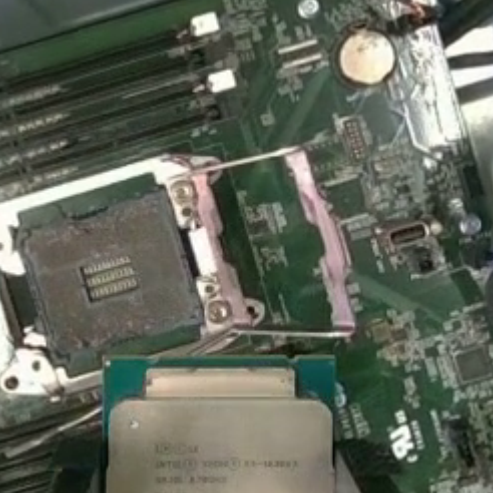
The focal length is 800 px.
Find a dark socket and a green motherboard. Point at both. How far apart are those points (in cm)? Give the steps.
Dark socket: pixel (105, 279), depth: about 29.7 cm
Green motherboard: pixel (445, 339), depth: about 30.1 cm
Gap in the image plane: about 13.2 cm
Depth gap = 30.1 - 29.7 = 0.4 cm
Distance = sqrt(gap in the image plane^2 + depth gap^2) = sqrt(13.2^2 + 0.4^2) = 13.2 cm
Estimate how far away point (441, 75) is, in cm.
29.7
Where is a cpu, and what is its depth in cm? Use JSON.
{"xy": [219, 483], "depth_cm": 14.6}
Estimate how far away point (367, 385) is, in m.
0.30
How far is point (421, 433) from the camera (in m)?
0.30
